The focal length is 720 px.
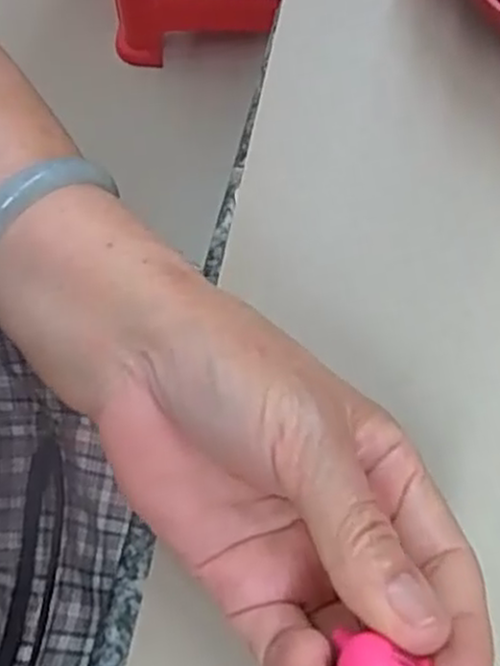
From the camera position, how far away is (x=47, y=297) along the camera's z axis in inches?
9.37

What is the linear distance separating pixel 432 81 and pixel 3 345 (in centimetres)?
22.9

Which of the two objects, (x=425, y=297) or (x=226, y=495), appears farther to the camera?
(x=425, y=297)

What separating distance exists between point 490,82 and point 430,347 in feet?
0.406

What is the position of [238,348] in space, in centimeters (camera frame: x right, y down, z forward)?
(-0.3, 0.3, 21.4)

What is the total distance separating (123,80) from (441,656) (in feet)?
3.904

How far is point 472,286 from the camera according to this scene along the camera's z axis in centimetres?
29.0

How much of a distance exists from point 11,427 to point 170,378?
5.39 inches

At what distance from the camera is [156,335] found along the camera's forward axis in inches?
8.71

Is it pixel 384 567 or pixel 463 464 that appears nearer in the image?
pixel 384 567

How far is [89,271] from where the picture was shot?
23.4 centimetres

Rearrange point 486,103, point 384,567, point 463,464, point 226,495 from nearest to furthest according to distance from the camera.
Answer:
point 384,567, point 226,495, point 463,464, point 486,103

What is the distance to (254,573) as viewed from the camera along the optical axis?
224 millimetres

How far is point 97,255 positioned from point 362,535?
4.53 inches

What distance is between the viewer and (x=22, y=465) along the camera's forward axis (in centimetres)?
32.4

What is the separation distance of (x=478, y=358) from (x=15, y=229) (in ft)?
0.580

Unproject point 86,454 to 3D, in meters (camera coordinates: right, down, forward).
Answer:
(-0.073, 0.051, 0.351)

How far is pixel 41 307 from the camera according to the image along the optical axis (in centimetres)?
23.9

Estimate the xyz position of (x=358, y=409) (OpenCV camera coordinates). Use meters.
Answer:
(0.033, 0.021, 0.227)

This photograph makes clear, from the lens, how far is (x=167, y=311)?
224mm

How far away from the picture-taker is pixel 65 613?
0.327 m

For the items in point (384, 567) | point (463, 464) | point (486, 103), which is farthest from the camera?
point (486, 103)
